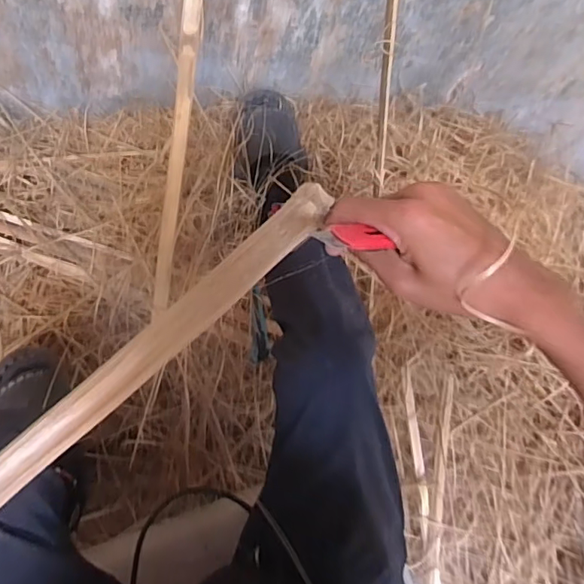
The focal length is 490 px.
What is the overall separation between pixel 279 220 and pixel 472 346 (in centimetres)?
70.5

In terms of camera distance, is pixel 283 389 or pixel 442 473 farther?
pixel 442 473

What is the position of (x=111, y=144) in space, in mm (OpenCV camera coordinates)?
(-397, -320, 978)

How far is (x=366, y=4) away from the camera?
2.439 ft

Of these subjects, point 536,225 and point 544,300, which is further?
point 536,225

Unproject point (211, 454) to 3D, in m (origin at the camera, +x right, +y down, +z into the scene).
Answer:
(-0.147, 0.256, 0.879)

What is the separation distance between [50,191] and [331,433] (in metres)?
0.758

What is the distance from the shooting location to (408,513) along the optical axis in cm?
96.4

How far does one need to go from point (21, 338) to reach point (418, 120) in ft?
2.813

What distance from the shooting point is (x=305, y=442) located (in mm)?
511

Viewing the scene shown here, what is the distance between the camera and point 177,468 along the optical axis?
858 mm

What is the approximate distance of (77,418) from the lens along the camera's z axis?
1.095 ft

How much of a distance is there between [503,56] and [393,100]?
18.4 cm

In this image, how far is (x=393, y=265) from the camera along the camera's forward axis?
1.200 ft

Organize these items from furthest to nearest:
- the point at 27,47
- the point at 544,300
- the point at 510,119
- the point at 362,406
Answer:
1. the point at 510,119
2. the point at 27,47
3. the point at 362,406
4. the point at 544,300

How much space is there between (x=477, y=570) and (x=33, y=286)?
882 mm

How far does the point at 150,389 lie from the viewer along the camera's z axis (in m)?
0.858

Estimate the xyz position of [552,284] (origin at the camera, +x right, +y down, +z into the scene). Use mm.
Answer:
(160, -12, 366)

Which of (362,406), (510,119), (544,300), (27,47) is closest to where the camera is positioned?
(544,300)

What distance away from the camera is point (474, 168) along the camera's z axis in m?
0.896

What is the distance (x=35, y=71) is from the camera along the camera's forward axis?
851 mm

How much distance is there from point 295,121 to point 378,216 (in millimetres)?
661

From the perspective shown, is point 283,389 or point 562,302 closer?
point 562,302
